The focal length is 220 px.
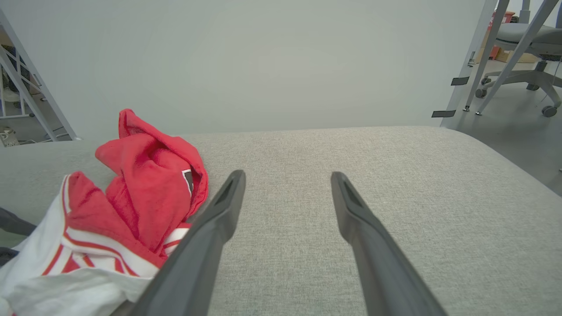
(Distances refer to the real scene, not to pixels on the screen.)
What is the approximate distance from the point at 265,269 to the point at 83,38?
729 mm

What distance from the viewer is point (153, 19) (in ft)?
1.630

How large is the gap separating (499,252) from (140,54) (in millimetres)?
754

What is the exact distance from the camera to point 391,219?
0.215 meters

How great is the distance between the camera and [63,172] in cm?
31.0

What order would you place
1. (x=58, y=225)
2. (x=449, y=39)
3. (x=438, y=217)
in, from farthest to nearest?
1. (x=449, y=39)
2. (x=438, y=217)
3. (x=58, y=225)

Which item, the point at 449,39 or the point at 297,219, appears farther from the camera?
the point at 449,39

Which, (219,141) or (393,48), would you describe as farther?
(393,48)

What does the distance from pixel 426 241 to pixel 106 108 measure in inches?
32.78

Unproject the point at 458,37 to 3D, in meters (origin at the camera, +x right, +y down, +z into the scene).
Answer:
(0.420, -0.286, 0.488)

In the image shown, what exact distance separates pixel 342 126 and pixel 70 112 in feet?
2.794

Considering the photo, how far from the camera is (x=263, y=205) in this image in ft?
0.775

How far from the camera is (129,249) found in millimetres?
155

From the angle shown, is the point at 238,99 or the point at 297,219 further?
the point at 238,99

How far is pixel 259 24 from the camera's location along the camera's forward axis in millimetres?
494

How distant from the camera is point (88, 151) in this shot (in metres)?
0.366

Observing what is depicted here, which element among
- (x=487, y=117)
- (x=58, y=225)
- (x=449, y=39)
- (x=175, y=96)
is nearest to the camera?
(x=58, y=225)

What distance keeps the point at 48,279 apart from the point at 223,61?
52.9 cm

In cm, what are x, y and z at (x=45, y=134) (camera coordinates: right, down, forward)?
(-153.1, -15.6, 132.7)

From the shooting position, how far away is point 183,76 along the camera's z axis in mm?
572

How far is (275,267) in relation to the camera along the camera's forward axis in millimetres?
179

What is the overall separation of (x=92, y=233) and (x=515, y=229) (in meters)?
0.374

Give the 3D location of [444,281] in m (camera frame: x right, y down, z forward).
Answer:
(0.129, 0.097, 0.164)
